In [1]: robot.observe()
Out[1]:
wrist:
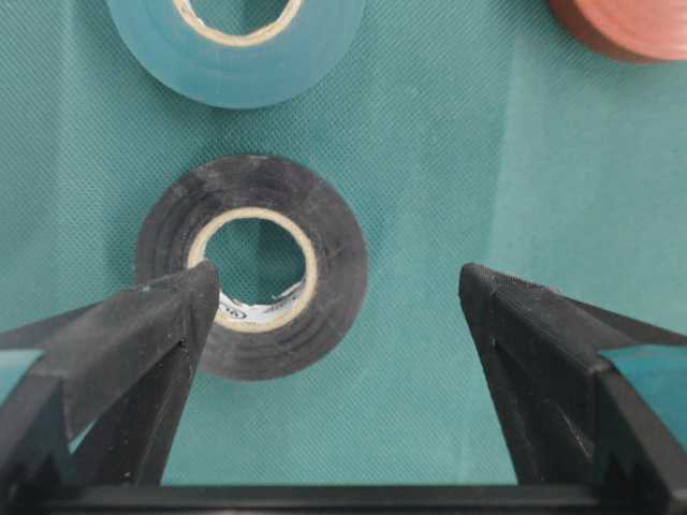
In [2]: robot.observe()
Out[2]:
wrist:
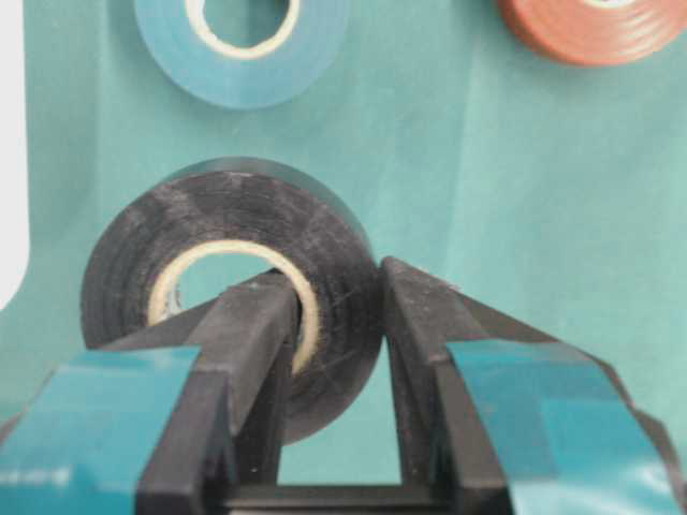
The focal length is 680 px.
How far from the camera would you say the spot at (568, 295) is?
About 11.0 inches

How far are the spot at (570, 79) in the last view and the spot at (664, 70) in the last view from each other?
About 1.5 inches

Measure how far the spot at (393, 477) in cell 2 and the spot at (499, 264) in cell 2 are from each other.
About 4.0 inches

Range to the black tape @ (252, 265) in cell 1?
About 8.6 inches

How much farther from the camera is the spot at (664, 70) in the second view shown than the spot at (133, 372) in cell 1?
6.0 inches

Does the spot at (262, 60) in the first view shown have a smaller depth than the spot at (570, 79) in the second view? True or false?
True

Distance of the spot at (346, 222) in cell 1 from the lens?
About 7.9 inches

